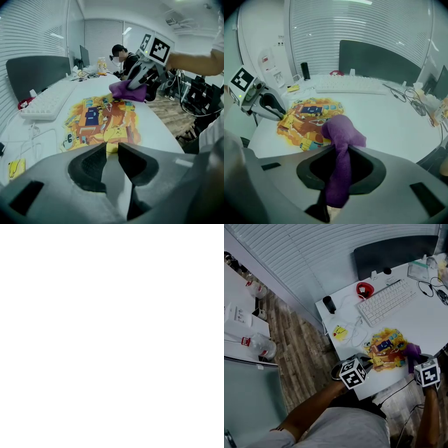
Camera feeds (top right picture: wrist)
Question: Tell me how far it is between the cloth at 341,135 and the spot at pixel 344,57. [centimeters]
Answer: about 52.0 cm

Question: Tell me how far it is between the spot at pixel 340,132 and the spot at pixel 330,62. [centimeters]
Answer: about 56.1 cm

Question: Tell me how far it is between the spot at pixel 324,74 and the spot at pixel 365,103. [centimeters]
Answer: about 43.2 cm

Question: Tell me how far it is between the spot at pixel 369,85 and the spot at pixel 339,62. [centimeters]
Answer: about 29.9 cm

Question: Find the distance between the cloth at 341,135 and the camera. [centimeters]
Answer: about 10.8 cm

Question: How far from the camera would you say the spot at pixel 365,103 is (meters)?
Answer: about 0.250 m

